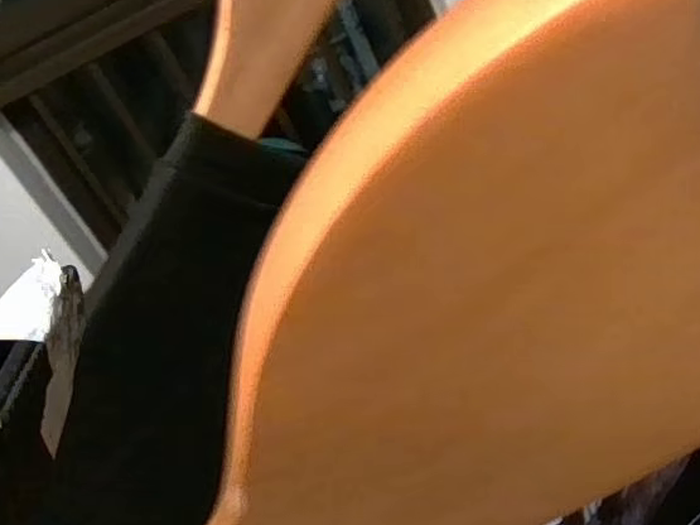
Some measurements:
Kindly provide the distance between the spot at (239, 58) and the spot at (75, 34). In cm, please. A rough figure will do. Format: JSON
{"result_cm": 126}
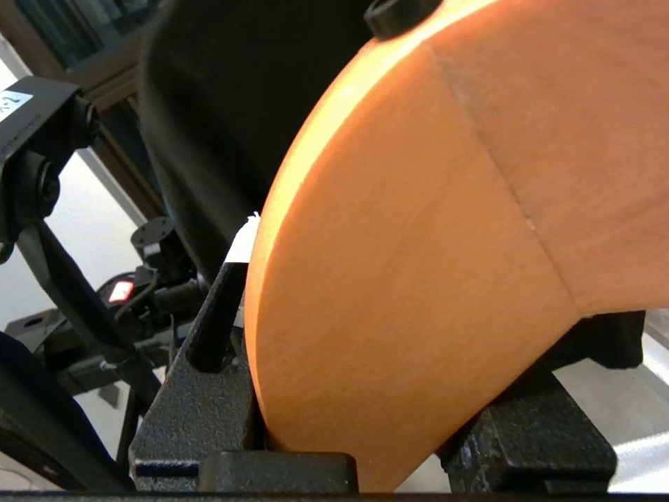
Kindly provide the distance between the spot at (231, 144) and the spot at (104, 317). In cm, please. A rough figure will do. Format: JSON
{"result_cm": 13}
